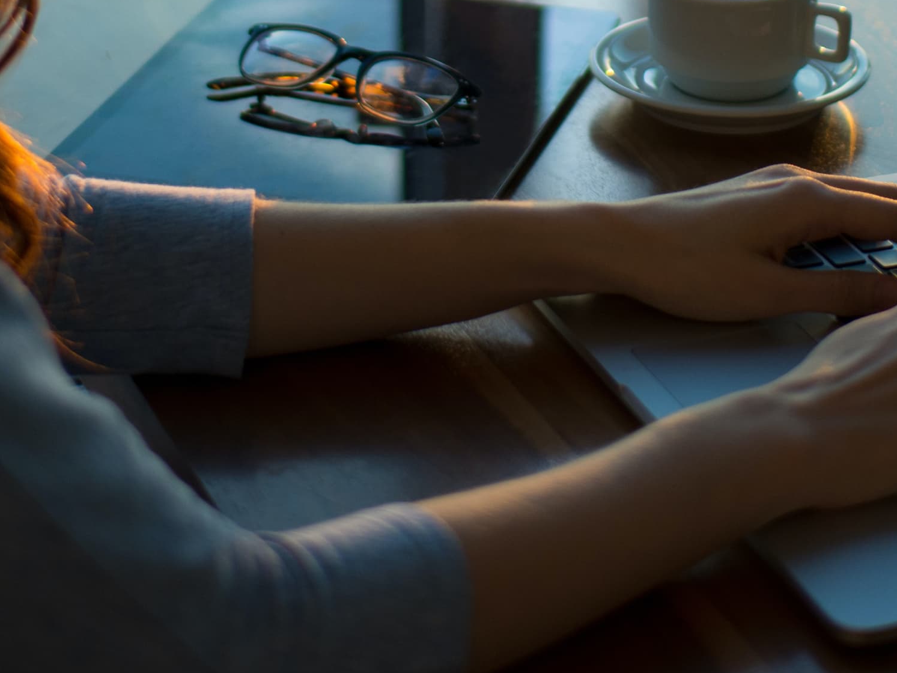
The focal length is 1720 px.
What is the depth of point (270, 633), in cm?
51.6
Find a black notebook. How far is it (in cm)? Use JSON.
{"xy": [337, 167], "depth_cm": 85.3}
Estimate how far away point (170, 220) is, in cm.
72.8
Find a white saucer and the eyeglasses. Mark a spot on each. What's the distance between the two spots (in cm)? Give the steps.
White saucer: pixel (725, 116), depth ~ 88.7 cm
Eyeglasses: pixel (335, 95), depth ~ 92.1 cm
Difference in the image plane ~ 20.5 cm
Depth difference = 92.1 - 88.7 = 3.4 cm
Total distance = sqrt(difference in the image plane**2 + depth difference**2) = sqrt(20.5**2 + 3.4**2) = 20.8 cm
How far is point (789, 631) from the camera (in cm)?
56.5
